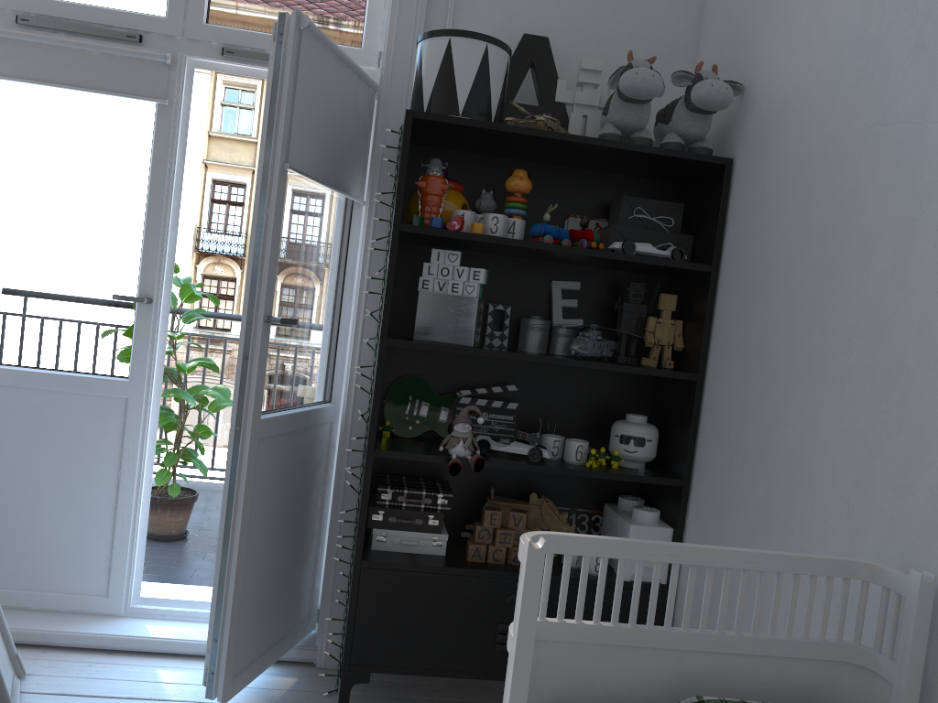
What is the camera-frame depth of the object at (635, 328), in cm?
244.7
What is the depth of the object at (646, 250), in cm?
230.9
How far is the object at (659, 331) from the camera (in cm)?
239.6
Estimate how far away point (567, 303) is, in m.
2.502
